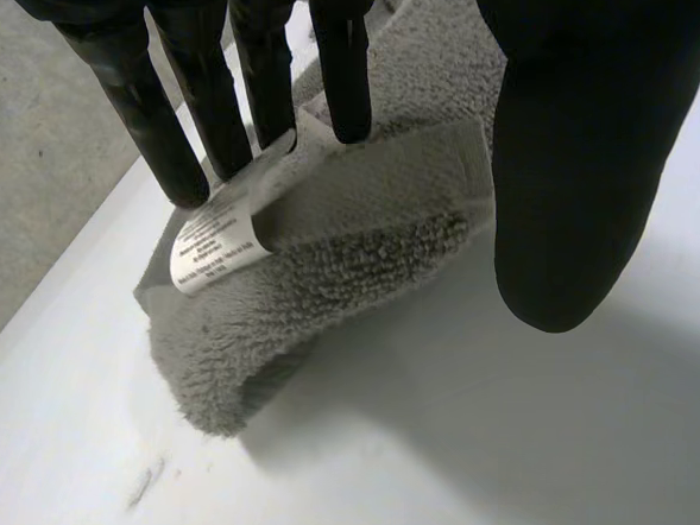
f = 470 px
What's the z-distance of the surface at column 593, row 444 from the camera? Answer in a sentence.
The distance between the lens and the surface at column 593, row 444 is 14.9 centimeters.
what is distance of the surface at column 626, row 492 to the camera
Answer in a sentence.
From where the picture was taken, the surface at column 626, row 492 is about 13.8 centimeters away.
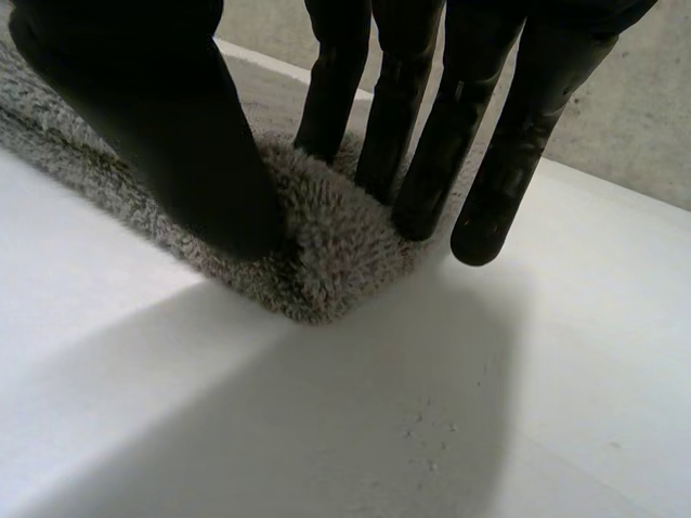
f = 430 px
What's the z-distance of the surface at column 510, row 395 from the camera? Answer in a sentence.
The distance between the lens and the surface at column 510, row 395 is 11.6 centimeters.
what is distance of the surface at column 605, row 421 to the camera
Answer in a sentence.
From where the picture was taken, the surface at column 605, row 421 is about 12.0 centimeters away.
